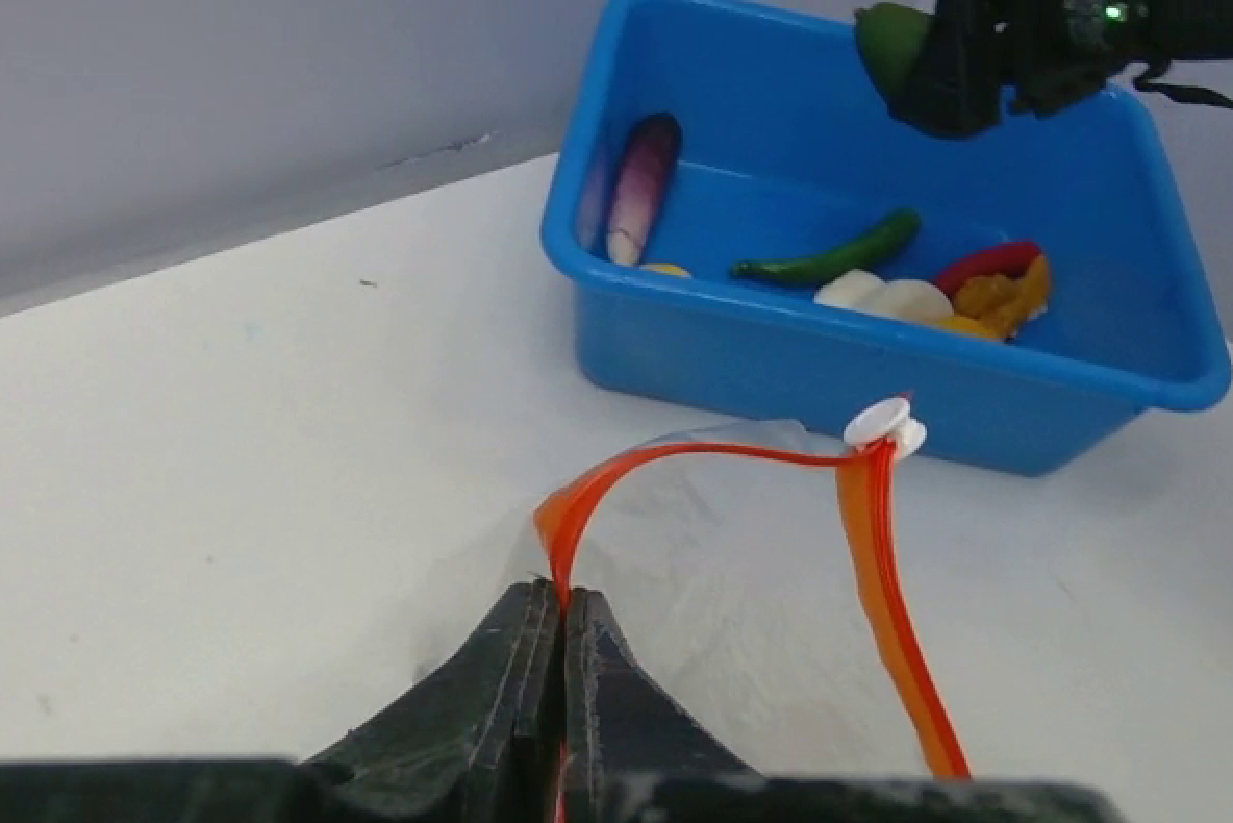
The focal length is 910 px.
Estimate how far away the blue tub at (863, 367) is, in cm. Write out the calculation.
Physical size ≈ 39.3 cm
Edges: (556, 169), (1215, 305)
Size in pixels = √((1215 − 556)² + (305 − 169)²) = 673 px
Distance from the camera = focal length × physical size ÷ size in pixels = 910 × 39.3 ÷ 673 = 53.1 cm
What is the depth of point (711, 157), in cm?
71.6
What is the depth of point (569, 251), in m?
0.479
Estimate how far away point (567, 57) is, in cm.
71.1
